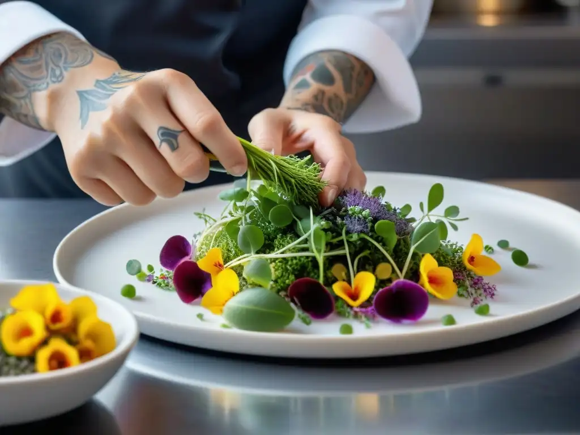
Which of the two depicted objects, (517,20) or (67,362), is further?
(517,20)

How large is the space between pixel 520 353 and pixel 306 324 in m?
0.19

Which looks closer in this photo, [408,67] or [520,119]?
[408,67]

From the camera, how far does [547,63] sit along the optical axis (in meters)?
2.28

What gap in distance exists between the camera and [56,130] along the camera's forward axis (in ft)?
2.94

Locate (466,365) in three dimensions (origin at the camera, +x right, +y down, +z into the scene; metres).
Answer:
(0.15, 0.13, 0.63)

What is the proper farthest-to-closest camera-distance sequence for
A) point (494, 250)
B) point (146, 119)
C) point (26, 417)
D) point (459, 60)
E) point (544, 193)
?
point (459, 60)
point (544, 193)
point (494, 250)
point (146, 119)
point (26, 417)

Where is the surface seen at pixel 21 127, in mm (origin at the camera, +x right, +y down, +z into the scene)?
(-434, -146, 1197)

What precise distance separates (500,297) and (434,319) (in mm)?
99

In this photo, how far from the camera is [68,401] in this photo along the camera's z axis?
0.50 metres

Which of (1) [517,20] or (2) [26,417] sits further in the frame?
(1) [517,20]

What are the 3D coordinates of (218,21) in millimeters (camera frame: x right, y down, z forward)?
(-129, -353, 1337)

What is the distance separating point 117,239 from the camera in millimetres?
938

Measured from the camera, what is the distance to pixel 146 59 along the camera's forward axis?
1305mm

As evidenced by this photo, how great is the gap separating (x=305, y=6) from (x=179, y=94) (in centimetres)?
78

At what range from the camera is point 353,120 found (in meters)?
1.42

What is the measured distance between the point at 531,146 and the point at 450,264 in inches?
71.6

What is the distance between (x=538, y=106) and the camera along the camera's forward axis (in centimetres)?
240

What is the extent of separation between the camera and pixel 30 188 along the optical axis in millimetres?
1470

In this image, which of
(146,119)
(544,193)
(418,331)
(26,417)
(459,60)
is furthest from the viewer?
(459,60)

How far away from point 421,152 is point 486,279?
5.60 feet

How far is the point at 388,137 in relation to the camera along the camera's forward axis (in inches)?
97.8

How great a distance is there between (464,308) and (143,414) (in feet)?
1.07
